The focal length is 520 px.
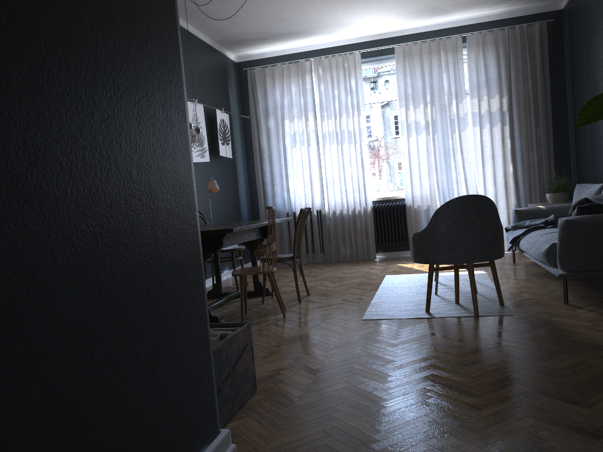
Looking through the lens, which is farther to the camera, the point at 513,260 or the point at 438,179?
the point at 438,179

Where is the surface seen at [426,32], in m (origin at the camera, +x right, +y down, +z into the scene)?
(1.64, -2.64, 6.83)

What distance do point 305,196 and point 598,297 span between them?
4189 millimetres

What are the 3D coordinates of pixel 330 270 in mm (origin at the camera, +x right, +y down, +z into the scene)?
(358, 444, 6420)

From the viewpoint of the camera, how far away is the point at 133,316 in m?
1.36

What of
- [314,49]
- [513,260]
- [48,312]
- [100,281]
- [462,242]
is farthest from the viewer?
[314,49]

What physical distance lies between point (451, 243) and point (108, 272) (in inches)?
104

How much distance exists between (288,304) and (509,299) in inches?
69.2

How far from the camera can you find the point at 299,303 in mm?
4477

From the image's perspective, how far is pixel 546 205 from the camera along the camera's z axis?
547 cm

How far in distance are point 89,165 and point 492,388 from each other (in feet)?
5.97

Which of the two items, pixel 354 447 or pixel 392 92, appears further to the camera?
pixel 392 92

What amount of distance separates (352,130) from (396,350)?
4594 millimetres

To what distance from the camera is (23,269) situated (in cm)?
102

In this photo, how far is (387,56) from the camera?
23.1ft

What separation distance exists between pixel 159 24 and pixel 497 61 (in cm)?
585

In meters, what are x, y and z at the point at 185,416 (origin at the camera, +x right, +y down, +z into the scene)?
(-0.36, 0.56, 1.60)

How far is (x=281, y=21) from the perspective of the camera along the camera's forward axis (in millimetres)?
6134

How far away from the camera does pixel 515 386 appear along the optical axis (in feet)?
7.24

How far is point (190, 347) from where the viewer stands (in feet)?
5.45

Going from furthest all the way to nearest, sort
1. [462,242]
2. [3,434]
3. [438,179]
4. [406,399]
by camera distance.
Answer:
[438,179], [462,242], [406,399], [3,434]

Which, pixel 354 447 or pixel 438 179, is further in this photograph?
pixel 438 179

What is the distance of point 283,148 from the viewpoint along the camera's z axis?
23.7ft
